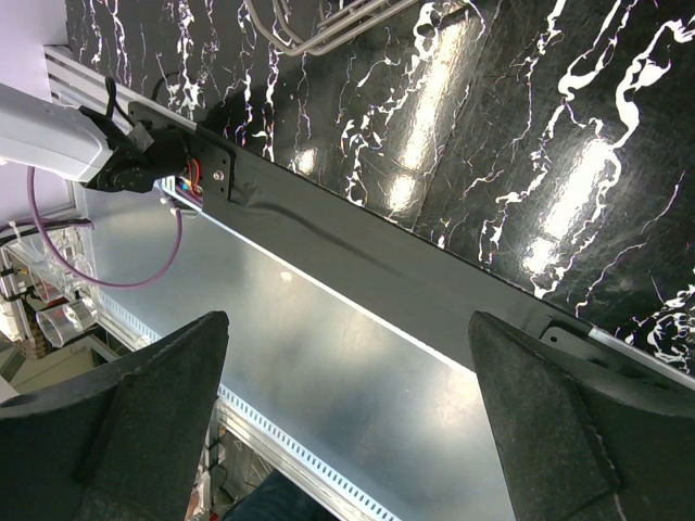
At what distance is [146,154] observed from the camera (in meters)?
0.51

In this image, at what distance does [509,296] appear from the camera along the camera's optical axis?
419mm

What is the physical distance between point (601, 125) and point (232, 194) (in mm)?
425

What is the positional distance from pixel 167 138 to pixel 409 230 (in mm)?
335

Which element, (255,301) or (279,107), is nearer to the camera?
(279,107)

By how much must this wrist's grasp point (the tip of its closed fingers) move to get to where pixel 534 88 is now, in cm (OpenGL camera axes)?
(14.9, 16.1, -18.9)

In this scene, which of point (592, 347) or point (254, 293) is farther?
point (254, 293)

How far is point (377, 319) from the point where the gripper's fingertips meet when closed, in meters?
0.38

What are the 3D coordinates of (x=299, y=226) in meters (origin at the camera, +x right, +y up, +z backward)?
(-0.065, 0.048, -0.527)

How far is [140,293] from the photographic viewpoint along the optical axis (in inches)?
31.93

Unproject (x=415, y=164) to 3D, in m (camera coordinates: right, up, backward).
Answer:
(0.062, 0.099, -0.417)

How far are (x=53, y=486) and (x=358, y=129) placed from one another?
41.2 centimetres

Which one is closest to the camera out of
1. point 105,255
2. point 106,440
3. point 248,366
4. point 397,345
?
point 106,440

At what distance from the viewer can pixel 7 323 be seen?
1.21m

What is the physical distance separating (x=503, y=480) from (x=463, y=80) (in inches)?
18.09

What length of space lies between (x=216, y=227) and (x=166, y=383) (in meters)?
0.54

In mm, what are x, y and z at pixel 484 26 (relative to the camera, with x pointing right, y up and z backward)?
(107, 192, -340)

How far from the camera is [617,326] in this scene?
378 millimetres

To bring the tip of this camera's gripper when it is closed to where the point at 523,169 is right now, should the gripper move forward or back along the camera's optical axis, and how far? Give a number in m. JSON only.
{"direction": "forward", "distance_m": 0.218}

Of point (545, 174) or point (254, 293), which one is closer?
point (545, 174)

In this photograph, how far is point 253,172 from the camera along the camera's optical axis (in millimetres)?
531

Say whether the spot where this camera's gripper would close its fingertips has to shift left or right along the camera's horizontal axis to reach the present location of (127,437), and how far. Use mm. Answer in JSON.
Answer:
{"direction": "left", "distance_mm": 43}

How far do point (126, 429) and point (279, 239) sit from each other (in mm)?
477

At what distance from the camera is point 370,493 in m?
0.67

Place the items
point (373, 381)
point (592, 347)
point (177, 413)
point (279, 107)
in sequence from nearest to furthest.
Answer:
point (177, 413)
point (592, 347)
point (279, 107)
point (373, 381)

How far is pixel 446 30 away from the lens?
35.5 cm

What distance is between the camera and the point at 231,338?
2.311ft
